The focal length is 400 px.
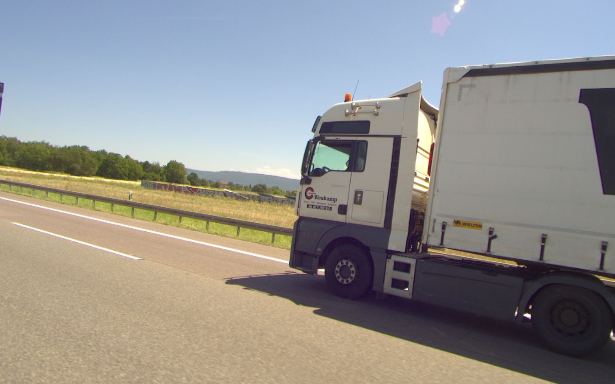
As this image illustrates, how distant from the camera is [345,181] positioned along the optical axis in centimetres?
744

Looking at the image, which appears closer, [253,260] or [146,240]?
[253,260]

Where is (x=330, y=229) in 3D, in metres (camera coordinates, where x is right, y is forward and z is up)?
(0.46, 7.61, -0.68)

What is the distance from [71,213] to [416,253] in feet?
58.9

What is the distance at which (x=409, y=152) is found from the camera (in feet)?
22.7

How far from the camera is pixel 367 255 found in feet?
25.1

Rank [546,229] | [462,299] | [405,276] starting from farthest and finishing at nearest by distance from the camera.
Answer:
[405,276], [462,299], [546,229]

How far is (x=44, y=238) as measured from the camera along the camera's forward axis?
10311 millimetres

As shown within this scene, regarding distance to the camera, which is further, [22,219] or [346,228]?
[22,219]

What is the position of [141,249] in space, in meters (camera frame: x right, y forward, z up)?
(-4.16, 10.41, -1.41)

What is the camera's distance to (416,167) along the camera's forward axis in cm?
680

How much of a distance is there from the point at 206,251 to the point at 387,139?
22.0ft

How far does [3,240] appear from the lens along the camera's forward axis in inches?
364

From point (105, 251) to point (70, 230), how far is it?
12.5ft

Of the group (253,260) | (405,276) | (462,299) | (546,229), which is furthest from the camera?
(253,260)

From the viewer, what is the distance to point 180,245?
12.3m

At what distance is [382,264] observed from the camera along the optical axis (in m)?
6.98

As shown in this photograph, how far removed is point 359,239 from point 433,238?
1.39 meters

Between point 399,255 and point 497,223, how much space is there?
1715 millimetres

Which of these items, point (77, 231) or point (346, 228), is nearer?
point (346, 228)

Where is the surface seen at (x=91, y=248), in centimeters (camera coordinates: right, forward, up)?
(-496, 961, -127)

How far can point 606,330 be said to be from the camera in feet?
17.1

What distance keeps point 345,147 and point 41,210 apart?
16910 millimetres
